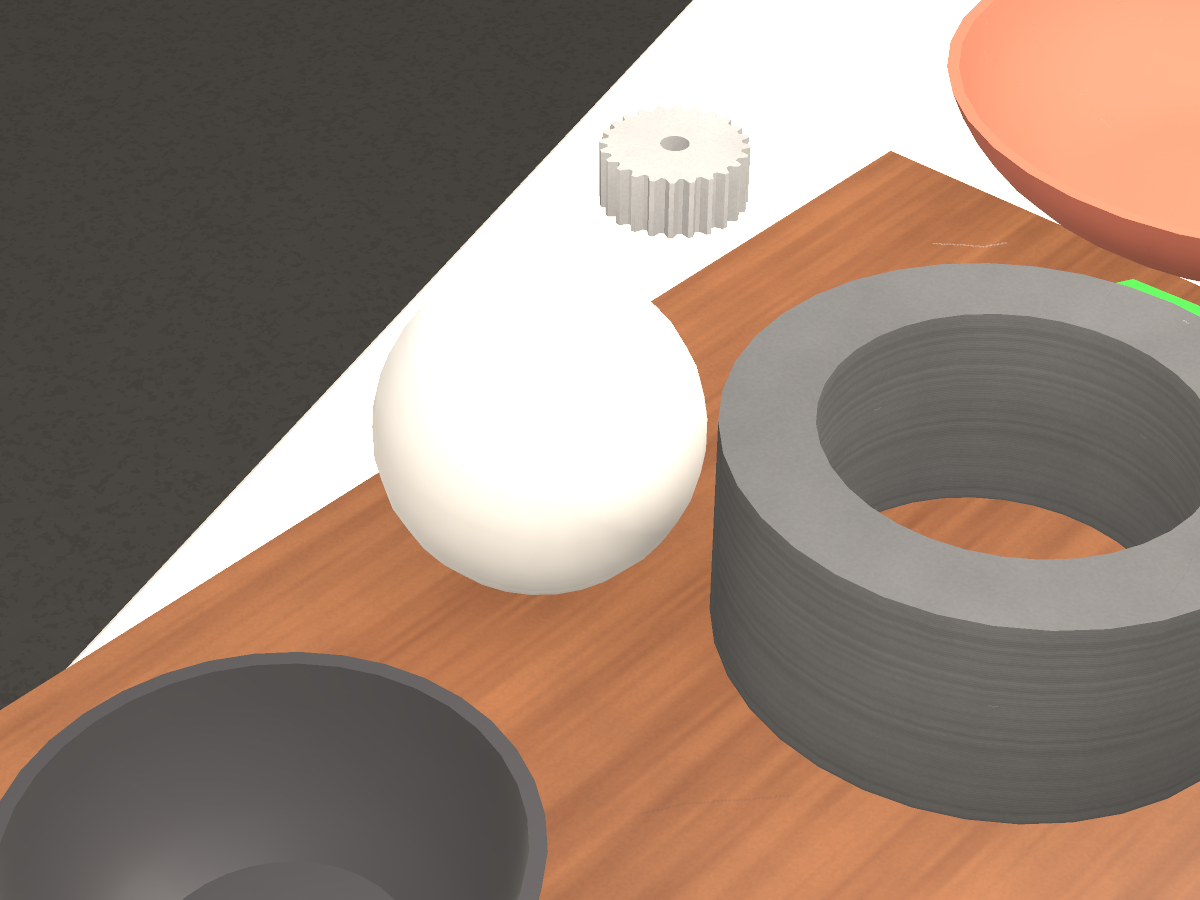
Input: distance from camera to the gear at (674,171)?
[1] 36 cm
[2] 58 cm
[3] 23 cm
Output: 2
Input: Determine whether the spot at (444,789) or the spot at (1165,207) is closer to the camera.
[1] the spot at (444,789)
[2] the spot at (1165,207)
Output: 1
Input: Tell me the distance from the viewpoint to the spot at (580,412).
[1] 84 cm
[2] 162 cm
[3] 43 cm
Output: 3
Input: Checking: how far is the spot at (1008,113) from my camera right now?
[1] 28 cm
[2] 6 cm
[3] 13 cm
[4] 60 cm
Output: 4
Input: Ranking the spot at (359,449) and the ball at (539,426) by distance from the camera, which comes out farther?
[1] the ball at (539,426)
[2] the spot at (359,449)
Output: 2
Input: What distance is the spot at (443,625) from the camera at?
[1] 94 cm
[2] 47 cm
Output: 2
